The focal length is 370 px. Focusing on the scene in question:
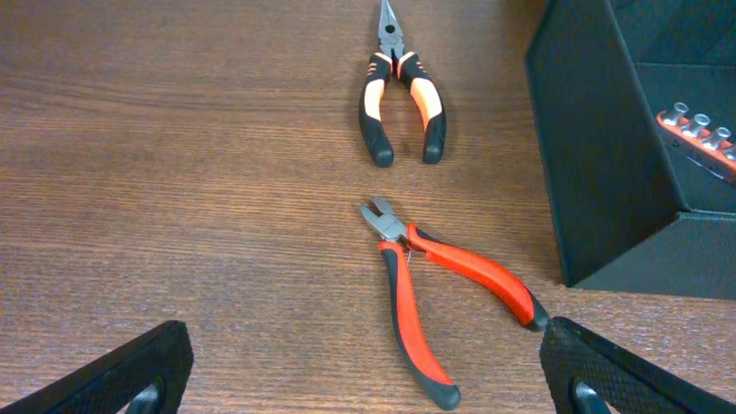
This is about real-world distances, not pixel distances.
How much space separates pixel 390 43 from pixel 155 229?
0.20 meters

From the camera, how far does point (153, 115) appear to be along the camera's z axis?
25.6 cm

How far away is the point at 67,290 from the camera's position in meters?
0.20

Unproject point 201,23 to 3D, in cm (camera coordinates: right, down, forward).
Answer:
(-13.8, -15.2, 30.6)

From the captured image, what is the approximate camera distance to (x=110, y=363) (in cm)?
6.9

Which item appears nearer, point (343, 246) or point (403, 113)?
point (343, 246)

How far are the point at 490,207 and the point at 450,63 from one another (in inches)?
4.89

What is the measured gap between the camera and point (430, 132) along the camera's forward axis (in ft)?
0.74

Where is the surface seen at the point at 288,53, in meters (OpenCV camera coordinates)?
(-0.062, -0.119, 0.287)

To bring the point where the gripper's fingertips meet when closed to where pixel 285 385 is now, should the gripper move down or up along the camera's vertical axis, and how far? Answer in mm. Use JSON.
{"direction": "down", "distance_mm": 49}

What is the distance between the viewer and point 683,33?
0.26 metres

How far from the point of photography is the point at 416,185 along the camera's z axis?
226 mm

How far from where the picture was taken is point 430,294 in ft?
0.63

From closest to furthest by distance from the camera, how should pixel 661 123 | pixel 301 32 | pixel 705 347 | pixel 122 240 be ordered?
pixel 705 347, pixel 122 240, pixel 661 123, pixel 301 32

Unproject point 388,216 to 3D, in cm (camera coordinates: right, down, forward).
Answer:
(1.1, 0.5, 20.6)

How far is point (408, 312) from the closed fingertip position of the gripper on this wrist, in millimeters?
87

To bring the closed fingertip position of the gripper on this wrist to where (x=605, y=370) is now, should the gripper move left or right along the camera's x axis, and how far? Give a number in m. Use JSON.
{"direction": "right", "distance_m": 0.046}

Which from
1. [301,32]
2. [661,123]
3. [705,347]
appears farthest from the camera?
[301,32]

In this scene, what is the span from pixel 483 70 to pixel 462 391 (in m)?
0.22

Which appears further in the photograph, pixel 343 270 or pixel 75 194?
pixel 75 194

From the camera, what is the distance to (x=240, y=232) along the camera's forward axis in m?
0.21

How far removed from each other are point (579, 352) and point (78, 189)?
271 mm

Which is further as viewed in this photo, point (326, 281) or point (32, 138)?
point (32, 138)

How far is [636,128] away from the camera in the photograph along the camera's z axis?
0.15 metres

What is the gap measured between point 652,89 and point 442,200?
181 mm

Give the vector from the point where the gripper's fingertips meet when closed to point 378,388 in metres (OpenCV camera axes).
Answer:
(0.006, 0.050, 0.077)

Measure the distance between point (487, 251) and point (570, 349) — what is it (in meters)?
0.12
